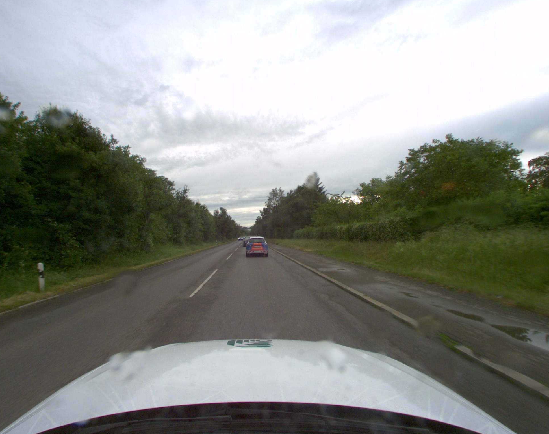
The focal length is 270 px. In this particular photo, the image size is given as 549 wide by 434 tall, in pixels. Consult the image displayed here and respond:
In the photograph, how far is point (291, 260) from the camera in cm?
1701

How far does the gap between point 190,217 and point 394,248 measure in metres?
35.8

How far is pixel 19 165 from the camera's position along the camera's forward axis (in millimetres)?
9505

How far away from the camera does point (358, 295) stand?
6.91m

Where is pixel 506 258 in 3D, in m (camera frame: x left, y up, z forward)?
(-6.87, -1.27, 8.95)

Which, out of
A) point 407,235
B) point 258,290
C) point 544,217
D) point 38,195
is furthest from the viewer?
point 407,235

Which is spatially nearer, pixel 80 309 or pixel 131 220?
pixel 80 309

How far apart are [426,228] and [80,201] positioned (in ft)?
64.9

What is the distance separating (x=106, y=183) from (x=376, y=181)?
31.0m

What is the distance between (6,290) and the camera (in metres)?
8.34

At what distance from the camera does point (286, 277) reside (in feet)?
32.8

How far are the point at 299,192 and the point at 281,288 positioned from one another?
4998 cm

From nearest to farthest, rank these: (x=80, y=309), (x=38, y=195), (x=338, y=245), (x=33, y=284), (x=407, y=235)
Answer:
(x=80, y=309) < (x=33, y=284) < (x=38, y=195) < (x=407, y=235) < (x=338, y=245)

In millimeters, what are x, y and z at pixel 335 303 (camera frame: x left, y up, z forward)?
(-1347, -1935, 6237)

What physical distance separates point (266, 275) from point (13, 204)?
12.0 m

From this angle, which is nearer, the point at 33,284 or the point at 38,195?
the point at 33,284

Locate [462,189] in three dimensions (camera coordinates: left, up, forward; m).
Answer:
(-15.67, 2.16, 25.15)

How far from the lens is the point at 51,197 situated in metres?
13.7

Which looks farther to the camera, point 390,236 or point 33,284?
point 390,236

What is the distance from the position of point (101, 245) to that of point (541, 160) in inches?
2832

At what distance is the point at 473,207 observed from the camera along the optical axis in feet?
47.6

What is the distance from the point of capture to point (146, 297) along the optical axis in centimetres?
705

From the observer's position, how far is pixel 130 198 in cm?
1692
